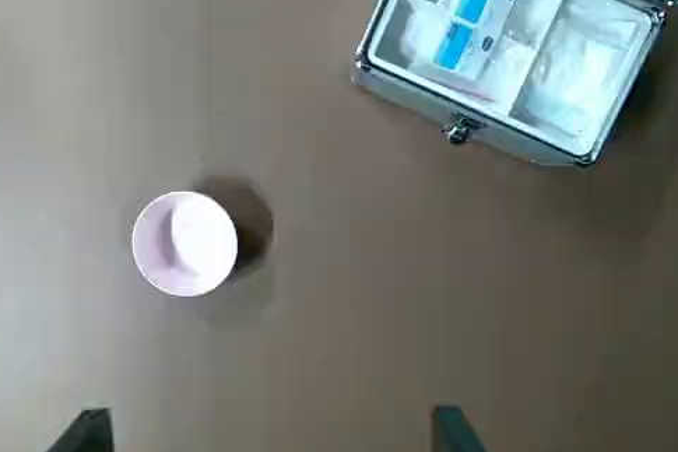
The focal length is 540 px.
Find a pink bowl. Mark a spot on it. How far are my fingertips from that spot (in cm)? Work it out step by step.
Where the fingertips would meet: at (276, 412), depth ≈ 15.6 cm
Pink bowl: at (185, 242), depth ≈ 64.8 cm
Forward = object depth - fingertip depth = 64.8 - 15.6 = 49.2 cm
Right of the fingertips ≈ -13.6 cm
Down from the fingertips ≈ -3.0 cm
Distance = sqrt(forward^2 + right^2 + down^2) = sqrt(49.2^2 + (-13.6)^2 + (-3.0)^2) = 51.1 cm
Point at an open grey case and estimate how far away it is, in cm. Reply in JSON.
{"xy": [515, 24], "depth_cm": 50.6}
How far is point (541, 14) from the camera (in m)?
0.504
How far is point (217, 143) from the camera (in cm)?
63.4
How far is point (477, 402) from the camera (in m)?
0.654
